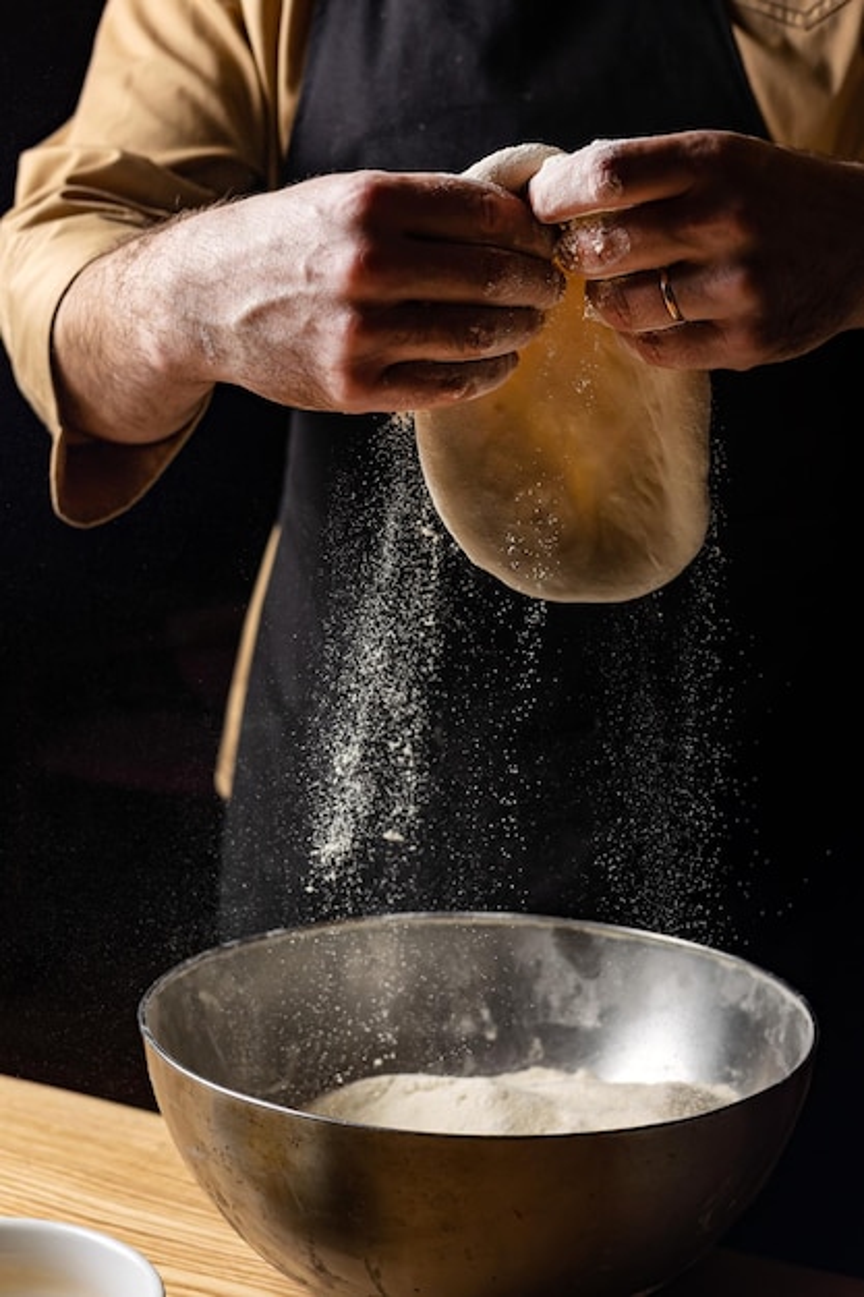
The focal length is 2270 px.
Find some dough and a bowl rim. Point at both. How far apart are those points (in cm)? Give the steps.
Dough: at (572, 456), depth ~ 100.5 cm
Bowl rim: at (479, 923), depth ~ 94.0 cm
Difference in the image plane ~ 20.3 cm
Depth difference = 100.5 - 94.0 = 6.5 cm
Total distance = sqrt(difference in the image plane**2 + depth difference**2) = sqrt(20.3**2 + 6.5**2) = 21.3 cm
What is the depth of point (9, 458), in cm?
128.3
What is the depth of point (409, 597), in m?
1.175
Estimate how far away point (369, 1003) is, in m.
0.939
